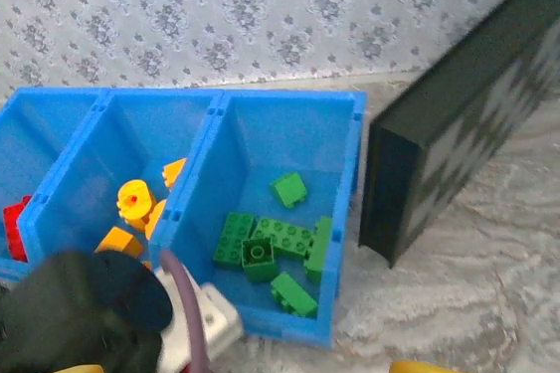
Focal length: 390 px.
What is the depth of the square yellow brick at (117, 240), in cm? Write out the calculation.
Real span ≈ 4.4 cm
Opposite edges: (103, 238), (142, 245)
Apparent span = √((142 − 103)² + (245 − 238)²) = 40 px
Depth = focal length × real span / apparent span = 390 × 4.4 / 40 = 42.9 cm
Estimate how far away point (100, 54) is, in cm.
62.8
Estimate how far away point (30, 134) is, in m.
0.541
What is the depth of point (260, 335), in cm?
39.2
